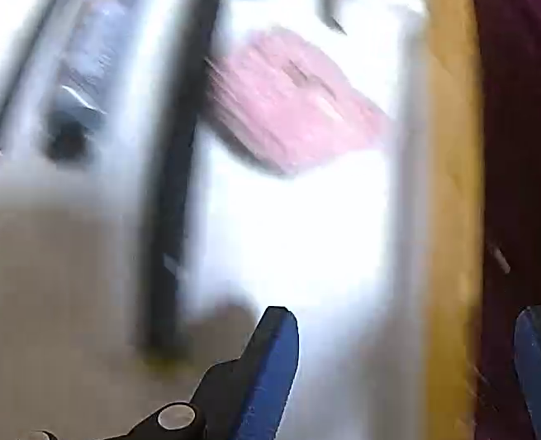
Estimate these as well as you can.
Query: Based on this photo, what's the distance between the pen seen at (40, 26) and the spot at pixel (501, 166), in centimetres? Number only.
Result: 20.2
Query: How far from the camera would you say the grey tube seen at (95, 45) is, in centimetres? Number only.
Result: 15.2
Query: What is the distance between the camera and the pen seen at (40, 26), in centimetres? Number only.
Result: 16.4
